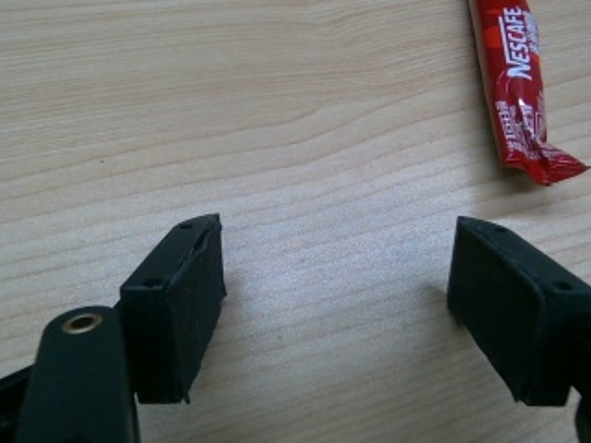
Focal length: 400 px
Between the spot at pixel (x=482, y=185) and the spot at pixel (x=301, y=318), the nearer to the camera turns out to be the spot at pixel (x=301, y=318).
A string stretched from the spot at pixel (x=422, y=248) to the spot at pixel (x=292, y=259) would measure 3.7 centimeters.
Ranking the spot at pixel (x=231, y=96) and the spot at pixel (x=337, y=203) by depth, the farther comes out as the spot at pixel (x=231, y=96).
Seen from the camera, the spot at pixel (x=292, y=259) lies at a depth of 11.2 centimeters.
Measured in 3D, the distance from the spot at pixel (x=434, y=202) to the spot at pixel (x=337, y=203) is 3.0 centimeters.
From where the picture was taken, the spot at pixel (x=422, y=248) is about 11.4 centimeters away.
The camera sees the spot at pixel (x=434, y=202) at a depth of 12.2 centimeters.
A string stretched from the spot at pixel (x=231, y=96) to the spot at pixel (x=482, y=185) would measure 9.0 centimeters.
